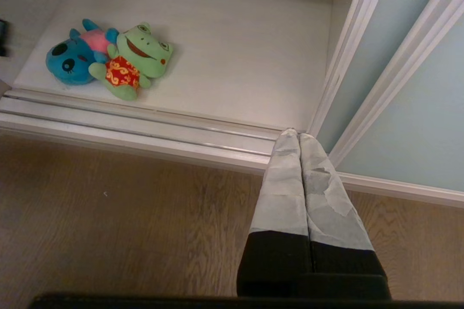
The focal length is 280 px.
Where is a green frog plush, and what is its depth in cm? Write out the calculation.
Position in the image: (141, 54)
Opposite edges: (107, 88), (155, 38)
Apparent size = sqrt((155 - 107)^2 + (88 - 38)^2) = 69 px
Real size: about 17.2 cm
Distance = focal length * real size / apparent size = 280 * 17.2 / 69 = 69.8 cm
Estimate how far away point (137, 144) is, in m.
0.707
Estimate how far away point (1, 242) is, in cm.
65.9
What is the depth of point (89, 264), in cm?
65.7
